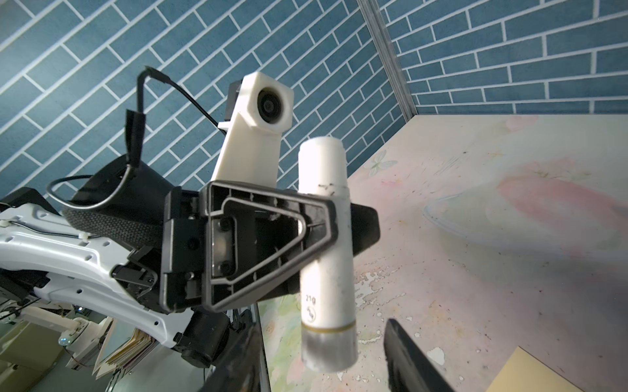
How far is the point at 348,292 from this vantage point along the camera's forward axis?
0.303 ft

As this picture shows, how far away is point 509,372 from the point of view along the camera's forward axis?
237mm

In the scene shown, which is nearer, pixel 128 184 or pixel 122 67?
pixel 128 184

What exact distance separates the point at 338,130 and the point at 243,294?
26.63 inches

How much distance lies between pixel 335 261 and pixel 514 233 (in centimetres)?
36.6

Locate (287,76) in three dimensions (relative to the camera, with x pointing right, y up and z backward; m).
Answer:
(-0.088, 0.335, -0.615)

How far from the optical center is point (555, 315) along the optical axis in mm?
246

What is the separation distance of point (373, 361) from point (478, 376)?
128 millimetres

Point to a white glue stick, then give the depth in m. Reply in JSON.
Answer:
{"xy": [330, 278], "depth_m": 0.091}

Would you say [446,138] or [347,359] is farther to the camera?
[446,138]

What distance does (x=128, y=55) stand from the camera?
486 mm

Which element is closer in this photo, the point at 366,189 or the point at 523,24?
the point at 523,24

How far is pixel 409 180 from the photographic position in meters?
0.536

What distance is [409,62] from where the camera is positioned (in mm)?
655

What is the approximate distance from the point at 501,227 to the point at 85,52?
845 millimetres

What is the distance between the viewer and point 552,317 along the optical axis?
24.6cm

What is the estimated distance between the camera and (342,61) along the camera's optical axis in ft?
2.153

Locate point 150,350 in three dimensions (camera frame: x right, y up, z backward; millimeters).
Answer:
(-533, -426, -696)
